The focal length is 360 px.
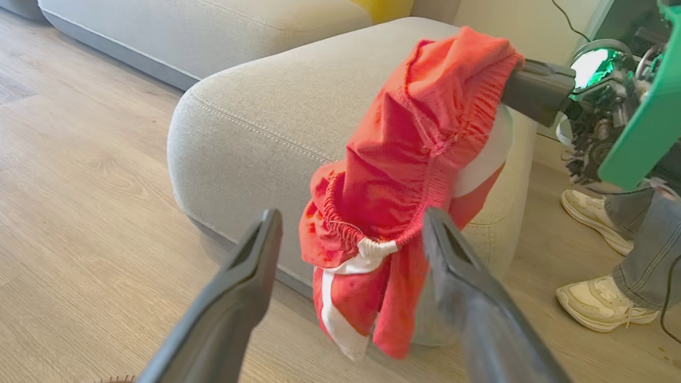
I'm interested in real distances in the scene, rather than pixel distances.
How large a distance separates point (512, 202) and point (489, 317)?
0.482 m

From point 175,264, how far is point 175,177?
0.629ft

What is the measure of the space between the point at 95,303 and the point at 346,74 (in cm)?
58.7

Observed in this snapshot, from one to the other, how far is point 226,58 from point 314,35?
9.76 inches

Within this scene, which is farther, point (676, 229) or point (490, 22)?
point (490, 22)

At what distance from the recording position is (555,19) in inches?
60.40

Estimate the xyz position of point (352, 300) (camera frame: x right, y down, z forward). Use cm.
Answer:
(0.8, 7.1, 23.7)

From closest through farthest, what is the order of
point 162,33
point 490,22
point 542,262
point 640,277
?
1. point 640,277
2. point 542,262
3. point 162,33
4. point 490,22

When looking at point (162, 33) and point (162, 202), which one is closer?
point (162, 202)

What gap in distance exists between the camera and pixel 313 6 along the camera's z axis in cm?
104.1

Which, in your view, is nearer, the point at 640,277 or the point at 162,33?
the point at 640,277

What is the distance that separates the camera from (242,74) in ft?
1.945

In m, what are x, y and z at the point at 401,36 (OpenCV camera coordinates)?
(0.164, -0.419, 0.937)

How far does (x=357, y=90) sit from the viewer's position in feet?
2.013

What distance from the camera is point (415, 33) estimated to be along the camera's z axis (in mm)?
986

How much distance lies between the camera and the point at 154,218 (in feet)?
2.601

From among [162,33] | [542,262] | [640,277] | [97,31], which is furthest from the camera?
[97,31]

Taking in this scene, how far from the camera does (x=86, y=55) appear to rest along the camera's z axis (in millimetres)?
1301

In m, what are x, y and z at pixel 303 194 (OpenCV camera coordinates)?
(-0.052, 0.004, 0.507)

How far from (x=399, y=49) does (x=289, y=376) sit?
0.718m

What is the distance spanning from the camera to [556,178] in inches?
48.43

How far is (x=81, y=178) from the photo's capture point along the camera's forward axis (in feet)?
2.769

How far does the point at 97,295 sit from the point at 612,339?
102.5cm
